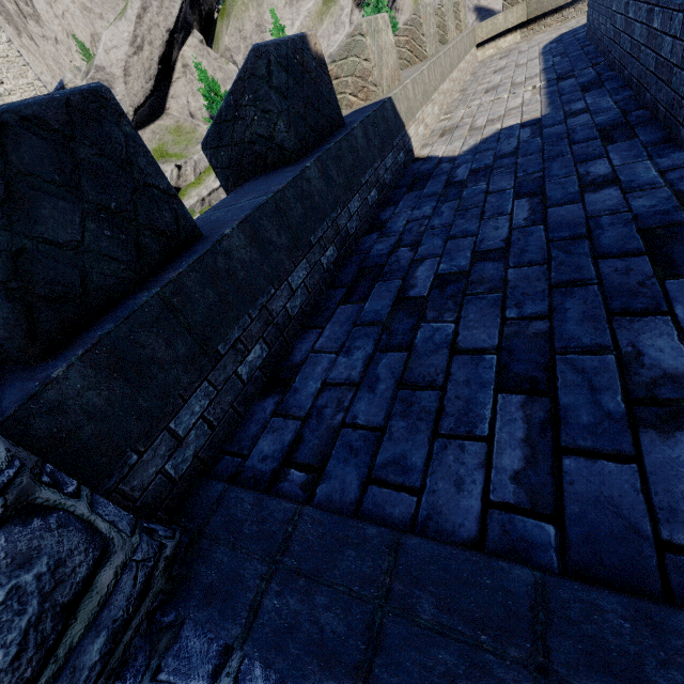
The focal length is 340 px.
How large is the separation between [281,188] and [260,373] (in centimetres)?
157

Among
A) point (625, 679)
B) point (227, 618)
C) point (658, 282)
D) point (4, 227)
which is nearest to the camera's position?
point (625, 679)

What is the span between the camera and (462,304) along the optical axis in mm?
2582

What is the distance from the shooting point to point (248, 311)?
255 centimetres

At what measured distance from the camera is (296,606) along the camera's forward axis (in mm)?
1413

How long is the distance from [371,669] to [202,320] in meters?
1.91

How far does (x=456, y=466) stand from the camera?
165cm

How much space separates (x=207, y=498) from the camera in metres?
1.99

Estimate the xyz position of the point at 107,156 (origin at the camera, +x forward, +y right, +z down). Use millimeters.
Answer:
(1985, -1362, -1076)

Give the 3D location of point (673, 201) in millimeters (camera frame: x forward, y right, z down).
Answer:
(2555, 2479, -1050)

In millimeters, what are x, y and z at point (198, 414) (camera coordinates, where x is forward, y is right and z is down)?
(2174, -914, 459)

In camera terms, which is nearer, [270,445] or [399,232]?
[270,445]

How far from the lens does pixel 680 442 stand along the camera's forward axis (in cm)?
140

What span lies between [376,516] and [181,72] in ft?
164

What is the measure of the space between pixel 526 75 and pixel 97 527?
35.4ft

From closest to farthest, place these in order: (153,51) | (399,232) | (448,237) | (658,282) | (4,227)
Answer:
(4,227) < (658,282) < (448,237) < (399,232) < (153,51)

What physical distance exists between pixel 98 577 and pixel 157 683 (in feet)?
1.62

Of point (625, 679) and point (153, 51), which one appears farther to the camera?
point (153, 51)

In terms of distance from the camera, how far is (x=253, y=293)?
260cm

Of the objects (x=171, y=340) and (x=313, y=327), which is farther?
(x=313, y=327)

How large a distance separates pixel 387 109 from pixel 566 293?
4.19m

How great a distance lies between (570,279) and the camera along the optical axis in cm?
232

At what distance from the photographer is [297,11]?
121ft
